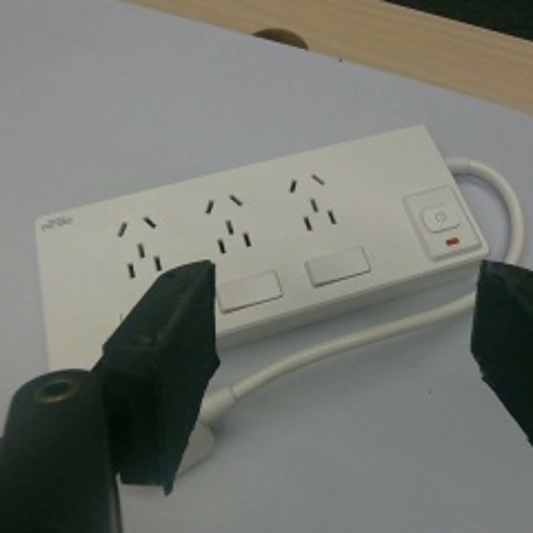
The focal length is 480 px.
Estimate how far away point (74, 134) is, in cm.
29.1
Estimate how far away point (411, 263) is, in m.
0.233
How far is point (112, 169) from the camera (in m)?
0.281
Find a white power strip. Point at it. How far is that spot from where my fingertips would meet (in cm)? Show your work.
Where the fingertips would meet: at (339, 294), depth ~ 11.2 cm
White power strip: at (276, 238), depth ~ 23.6 cm
Ahead = object depth - fingertip depth = 23.6 - 11.2 = 12.4 cm
Right of the fingertips ~ -2.1 cm
Down from the fingertips ~ -2.0 cm
Total distance = sqrt(ahead**2 + right**2 + down**2) = sqrt(12.4**2 + (-2.1)**2 + (-2.0)**2) = 12.7 cm
